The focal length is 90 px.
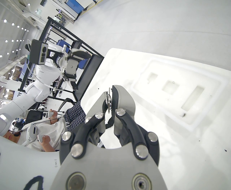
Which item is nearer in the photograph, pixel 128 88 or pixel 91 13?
pixel 128 88

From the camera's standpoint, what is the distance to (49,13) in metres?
4.016

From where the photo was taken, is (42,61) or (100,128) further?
(42,61)

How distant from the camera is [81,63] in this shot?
7.201 ft

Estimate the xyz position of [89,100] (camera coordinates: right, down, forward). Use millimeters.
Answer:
(-207, 83, 739)

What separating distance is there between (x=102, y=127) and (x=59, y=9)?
20.403ft

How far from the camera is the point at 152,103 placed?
0.364m

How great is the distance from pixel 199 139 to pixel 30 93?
0.797 m

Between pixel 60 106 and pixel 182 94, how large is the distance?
1.220 metres

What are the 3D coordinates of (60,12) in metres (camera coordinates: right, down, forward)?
(-2.645, -3.951, 4.001)

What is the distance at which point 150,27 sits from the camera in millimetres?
1377

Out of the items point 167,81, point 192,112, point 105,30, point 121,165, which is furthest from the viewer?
point 105,30

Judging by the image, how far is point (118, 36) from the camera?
188.3 cm

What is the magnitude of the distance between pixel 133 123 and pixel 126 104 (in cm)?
2.5

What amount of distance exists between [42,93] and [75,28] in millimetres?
5312

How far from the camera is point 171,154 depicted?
0.978 ft

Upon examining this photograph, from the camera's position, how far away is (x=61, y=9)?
3.959 meters

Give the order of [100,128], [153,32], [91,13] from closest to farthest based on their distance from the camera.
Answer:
[100,128] < [153,32] < [91,13]

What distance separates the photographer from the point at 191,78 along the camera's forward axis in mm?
302

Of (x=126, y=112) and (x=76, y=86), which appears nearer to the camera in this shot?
(x=126, y=112)

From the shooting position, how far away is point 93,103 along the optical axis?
27.32 inches

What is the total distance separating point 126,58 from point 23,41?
5.971m

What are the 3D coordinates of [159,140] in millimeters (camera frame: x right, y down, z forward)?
(189, 204, 338)
